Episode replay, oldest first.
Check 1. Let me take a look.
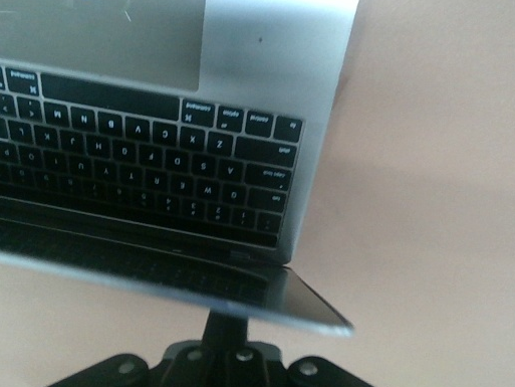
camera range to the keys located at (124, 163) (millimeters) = 275
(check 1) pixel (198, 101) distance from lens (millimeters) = 246
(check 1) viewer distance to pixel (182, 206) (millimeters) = 288
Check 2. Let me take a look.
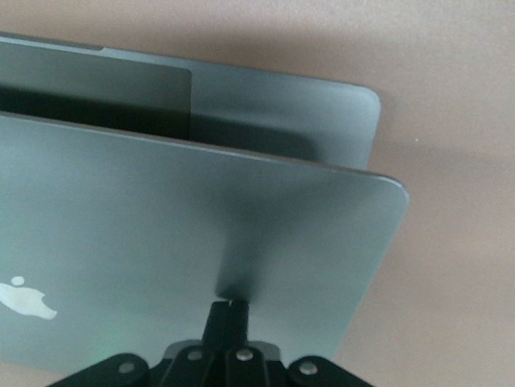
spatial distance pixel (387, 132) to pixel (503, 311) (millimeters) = 125
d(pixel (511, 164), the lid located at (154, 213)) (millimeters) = 162
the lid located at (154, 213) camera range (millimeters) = 141
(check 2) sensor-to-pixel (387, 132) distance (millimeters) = 180
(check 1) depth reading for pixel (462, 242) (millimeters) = 289
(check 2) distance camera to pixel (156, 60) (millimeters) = 168
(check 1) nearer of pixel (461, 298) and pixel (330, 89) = pixel (330, 89)
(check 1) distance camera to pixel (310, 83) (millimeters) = 232
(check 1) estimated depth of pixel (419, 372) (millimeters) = 364
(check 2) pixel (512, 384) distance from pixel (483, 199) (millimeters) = 129
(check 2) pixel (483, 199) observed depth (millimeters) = 189
